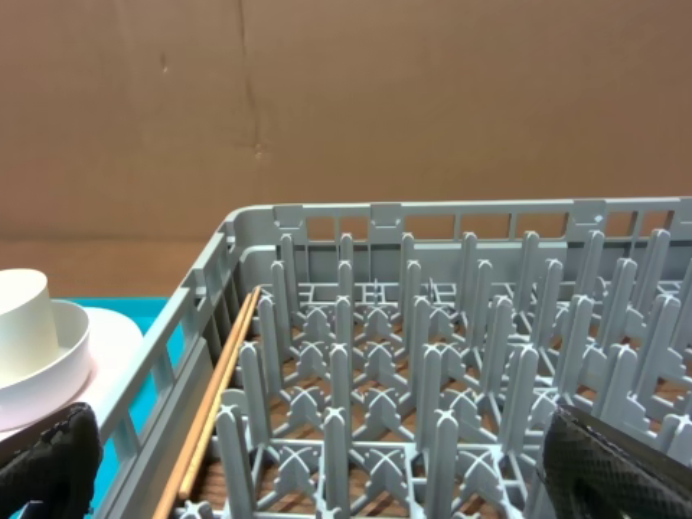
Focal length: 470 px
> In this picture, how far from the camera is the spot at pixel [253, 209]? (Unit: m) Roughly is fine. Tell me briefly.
Along the camera's viewing axis, the spot at pixel [253, 209] is 0.45 m out.
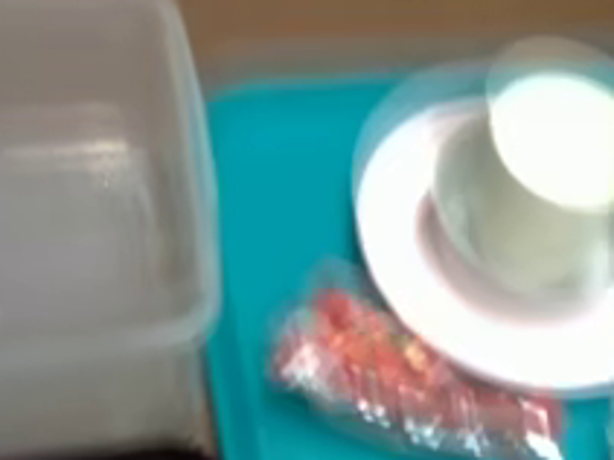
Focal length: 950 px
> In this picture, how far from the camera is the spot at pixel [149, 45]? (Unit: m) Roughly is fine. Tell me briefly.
Along the camera's viewing axis, the spot at pixel [149, 45] is 0.46 m out.
